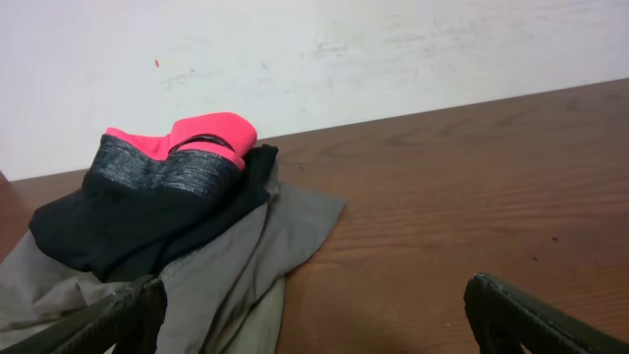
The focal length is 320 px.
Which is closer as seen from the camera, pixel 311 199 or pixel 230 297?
pixel 230 297

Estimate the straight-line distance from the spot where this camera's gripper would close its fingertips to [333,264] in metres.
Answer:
0.240

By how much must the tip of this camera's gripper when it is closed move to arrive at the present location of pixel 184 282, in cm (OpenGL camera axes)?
(-9.1, -3.9, -12.5)

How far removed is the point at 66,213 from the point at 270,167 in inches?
7.39

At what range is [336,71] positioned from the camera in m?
0.571

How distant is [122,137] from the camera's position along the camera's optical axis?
281 mm

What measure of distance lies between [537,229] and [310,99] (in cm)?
40.8

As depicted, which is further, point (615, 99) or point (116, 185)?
point (615, 99)

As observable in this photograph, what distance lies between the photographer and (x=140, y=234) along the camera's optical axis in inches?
8.73

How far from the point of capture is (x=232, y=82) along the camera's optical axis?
561 millimetres

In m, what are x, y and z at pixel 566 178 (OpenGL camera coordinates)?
(0.312, -0.001, -0.395)

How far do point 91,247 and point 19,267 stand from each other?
0.329ft

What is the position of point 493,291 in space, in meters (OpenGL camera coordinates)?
(0.046, -0.030, -0.082)

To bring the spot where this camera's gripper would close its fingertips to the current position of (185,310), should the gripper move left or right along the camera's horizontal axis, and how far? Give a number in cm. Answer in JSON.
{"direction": "left", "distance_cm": 8.5}

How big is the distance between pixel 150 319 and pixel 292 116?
539mm

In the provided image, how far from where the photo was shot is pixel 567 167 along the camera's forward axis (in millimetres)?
414

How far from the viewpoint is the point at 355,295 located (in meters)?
0.293

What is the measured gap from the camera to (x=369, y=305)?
0.282m

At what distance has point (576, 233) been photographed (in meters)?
0.319

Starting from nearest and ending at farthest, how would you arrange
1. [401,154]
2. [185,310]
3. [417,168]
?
[185,310], [417,168], [401,154]

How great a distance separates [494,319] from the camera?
8.2 cm

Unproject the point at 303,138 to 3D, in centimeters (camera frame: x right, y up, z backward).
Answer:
(-2.5, 7.3, -59.9)

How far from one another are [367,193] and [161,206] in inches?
10.41

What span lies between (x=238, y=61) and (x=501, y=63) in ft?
1.599

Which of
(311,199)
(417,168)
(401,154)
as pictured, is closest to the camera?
(311,199)

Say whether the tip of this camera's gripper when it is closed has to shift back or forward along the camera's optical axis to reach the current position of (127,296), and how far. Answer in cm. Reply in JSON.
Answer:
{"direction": "back", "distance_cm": 1.8}

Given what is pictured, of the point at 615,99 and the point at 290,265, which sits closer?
the point at 290,265
